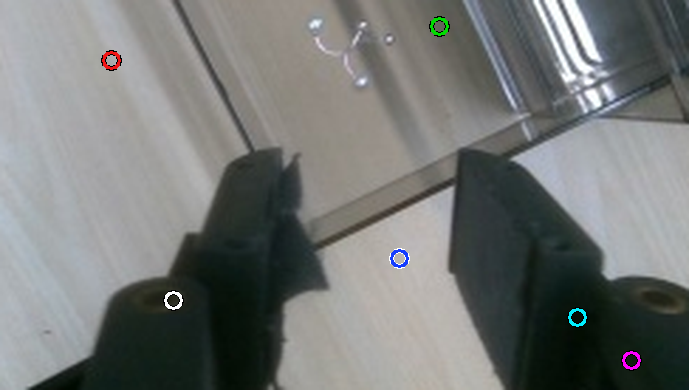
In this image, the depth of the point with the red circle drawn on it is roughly twenty-two centimetres.
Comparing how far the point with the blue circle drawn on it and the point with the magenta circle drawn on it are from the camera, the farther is the point with the blue circle drawn on it.
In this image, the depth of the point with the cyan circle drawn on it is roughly eight centimetres.
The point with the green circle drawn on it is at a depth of twenty-two centimetres.
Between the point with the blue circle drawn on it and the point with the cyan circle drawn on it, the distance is sixteen centimetres.
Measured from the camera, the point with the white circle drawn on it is seven centimetres away.
